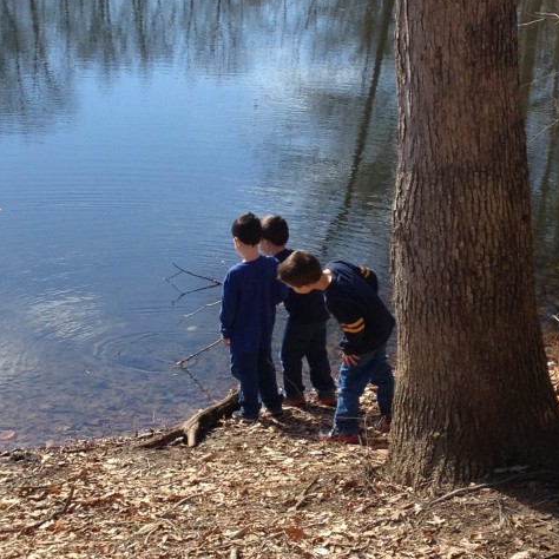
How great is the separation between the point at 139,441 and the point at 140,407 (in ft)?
2.81

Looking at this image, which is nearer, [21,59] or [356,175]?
[356,175]

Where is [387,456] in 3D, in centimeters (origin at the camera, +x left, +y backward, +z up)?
(-47, -583, -77)

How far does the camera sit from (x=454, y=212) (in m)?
5.04

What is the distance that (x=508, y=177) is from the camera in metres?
5.08

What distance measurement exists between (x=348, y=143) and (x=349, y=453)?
25.8 feet

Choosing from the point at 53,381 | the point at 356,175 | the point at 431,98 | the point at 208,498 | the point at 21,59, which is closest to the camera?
the point at 431,98

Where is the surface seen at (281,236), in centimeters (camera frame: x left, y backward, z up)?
(-1, -771, 25)

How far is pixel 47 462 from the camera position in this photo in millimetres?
7236

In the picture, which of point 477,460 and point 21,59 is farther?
point 21,59

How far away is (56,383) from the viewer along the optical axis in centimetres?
891

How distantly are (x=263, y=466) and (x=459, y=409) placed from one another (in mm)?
1702

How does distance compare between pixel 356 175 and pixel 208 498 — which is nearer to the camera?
pixel 208 498

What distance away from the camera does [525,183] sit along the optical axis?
5.15 meters

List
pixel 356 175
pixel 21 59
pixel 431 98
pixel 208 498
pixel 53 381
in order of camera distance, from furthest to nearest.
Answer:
pixel 21 59, pixel 356 175, pixel 53 381, pixel 208 498, pixel 431 98

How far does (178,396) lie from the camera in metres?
8.76

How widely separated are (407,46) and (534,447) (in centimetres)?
168

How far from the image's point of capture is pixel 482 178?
198 inches

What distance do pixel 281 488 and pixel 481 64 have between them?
2168mm

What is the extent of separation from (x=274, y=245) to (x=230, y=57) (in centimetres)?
1074

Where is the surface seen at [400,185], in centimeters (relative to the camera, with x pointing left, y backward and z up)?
(-48, -519, 37)

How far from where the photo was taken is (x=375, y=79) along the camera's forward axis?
16923 millimetres

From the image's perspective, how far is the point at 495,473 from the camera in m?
5.25
